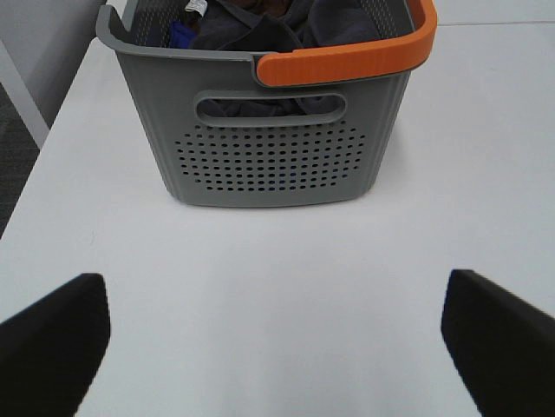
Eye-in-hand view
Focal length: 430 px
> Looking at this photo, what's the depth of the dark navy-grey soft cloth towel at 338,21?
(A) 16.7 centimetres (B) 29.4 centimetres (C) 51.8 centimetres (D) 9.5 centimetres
(C)
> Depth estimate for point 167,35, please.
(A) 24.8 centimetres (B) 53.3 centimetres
(B)
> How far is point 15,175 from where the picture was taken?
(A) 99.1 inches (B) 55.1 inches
(B)
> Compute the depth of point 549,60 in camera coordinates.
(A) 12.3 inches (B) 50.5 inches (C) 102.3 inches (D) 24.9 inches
(D)
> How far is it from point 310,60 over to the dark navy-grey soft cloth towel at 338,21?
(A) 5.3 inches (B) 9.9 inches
(B)
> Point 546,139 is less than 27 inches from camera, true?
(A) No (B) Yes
(B)
